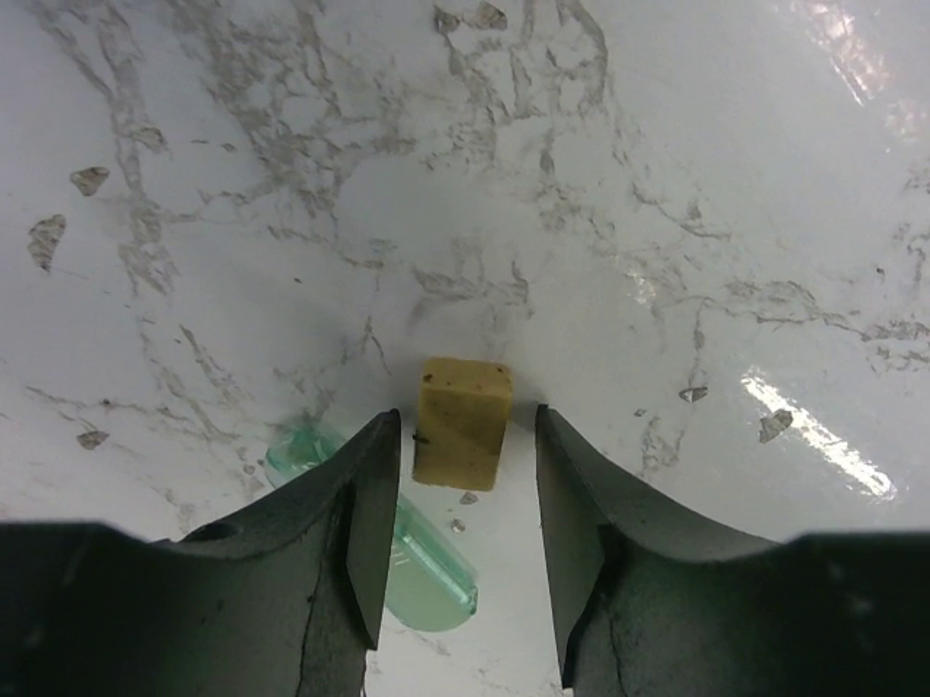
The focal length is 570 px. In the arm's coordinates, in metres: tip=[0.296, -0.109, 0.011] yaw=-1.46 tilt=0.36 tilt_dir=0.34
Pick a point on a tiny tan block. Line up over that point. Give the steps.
Tiny tan block: at (467, 395)
Going straight down, the gripper lands at: (467, 421)
Error right in the image ≈ 0.002 m
Error up in the image ≈ 0.015 m
Image right, in the arm's axes = (cos(yaw), sin(yaw)) = (cos(-1.46), sin(-1.46)) = (0.111, -0.994)
Image up, in the arm's axes = (-sin(yaw), cos(yaw)) = (0.994, 0.111)
Move = error right * image right + error up * image up = 0.002 * (0.111, -0.994) + 0.015 * (0.994, 0.111) = (0.015, 0.000) m
New position = tip + move = (0.296, -0.109) + (0.015, 0.000) = (0.311, -0.109) m
Length of the move = sqrt(0.015^2 + 0.000^2) = 0.015 m
Lined up before moving (within 0.02 m)? 0.015 < 0.02, so yes
